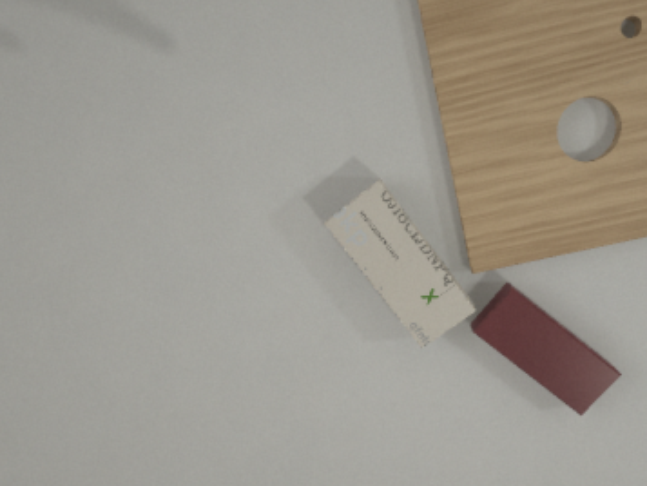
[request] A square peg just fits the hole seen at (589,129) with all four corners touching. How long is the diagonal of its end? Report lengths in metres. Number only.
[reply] 0.032
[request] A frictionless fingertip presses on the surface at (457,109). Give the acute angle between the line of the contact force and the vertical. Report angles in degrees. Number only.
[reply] 0
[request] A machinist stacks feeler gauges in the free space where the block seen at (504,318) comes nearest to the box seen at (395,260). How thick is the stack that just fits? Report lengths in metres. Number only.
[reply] 0.008
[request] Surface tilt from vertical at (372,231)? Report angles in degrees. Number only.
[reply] 90
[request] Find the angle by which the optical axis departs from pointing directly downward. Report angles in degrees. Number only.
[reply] 12
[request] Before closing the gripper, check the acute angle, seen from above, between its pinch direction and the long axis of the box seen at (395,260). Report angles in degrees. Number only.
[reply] 52
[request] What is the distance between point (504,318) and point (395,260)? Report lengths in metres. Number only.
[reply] 0.067
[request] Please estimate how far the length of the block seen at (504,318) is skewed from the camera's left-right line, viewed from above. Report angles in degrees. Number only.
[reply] 37
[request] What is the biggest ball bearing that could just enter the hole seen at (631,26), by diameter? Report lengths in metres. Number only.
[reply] 0.010
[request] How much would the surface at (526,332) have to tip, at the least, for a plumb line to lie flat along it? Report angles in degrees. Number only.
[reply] 90
